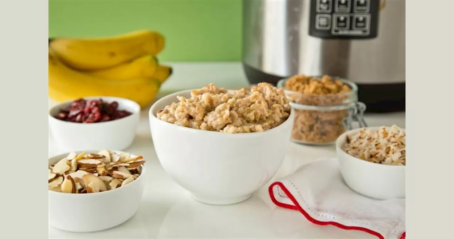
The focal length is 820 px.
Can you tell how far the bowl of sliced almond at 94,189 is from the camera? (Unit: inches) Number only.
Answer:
29.7
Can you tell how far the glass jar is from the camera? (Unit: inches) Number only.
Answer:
38.1
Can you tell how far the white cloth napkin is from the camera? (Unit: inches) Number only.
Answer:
31.8
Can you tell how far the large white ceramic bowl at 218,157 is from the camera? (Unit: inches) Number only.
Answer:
29.9
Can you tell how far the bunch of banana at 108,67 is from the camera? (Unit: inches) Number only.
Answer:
44.9
